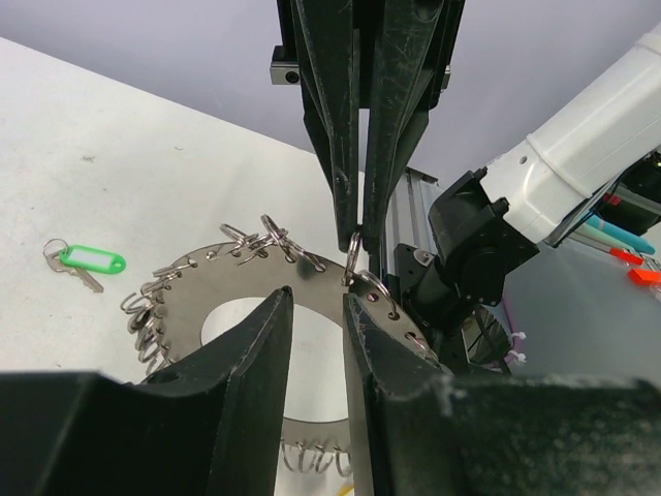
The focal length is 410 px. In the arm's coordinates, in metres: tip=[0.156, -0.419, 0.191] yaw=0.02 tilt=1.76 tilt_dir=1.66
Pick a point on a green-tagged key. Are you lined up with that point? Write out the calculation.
Green-tagged key: pixel (88, 259)
Spot straight below the gripper: (223, 481)
Offset right in the picture ≈ -0.143 m
Offset up in the picture ≈ 0.142 m
Picture right, in the arm's axes = (cos(yaw), sin(yaw)) = (cos(0.02), sin(0.02)) = (1.000, 0.020)
Picture up, in the arm's axes = (-sin(yaw), cos(yaw)) = (-0.020, 1.000)
Move = offset right × picture right + offset up × picture up = -0.143 × (1.000, 0.020) + 0.142 × (-0.020, 1.000) = (-0.146, 0.139) m
Target = tip + move = (0.156, -0.419) + (-0.146, 0.139) = (0.010, -0.280) m
Length of the move = √((-0.146)² + 0.139²) = 0.202 m
Lined up (within 0.02 m)? 0.202 ≥ 0.02, so no
